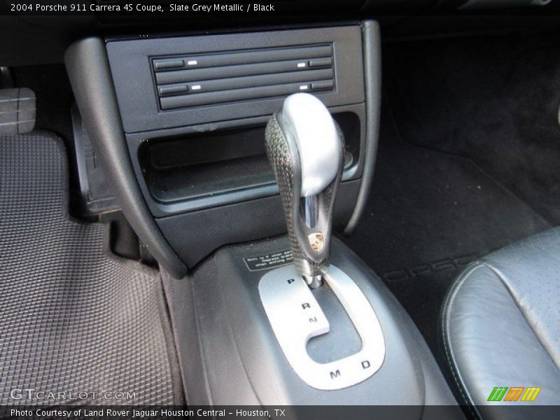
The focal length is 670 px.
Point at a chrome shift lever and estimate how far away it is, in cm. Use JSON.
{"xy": [306, 177], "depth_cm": 41.7}
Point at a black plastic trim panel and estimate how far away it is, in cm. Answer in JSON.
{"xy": [113, 143], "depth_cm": 49.5}
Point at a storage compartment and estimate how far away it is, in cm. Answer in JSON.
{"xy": [220, 160], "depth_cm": 58.8}
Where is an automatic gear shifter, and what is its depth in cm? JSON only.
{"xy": [311, 248], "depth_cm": 45.6}
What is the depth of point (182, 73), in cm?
50.2
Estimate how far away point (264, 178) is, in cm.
56.7
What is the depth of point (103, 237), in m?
0.724
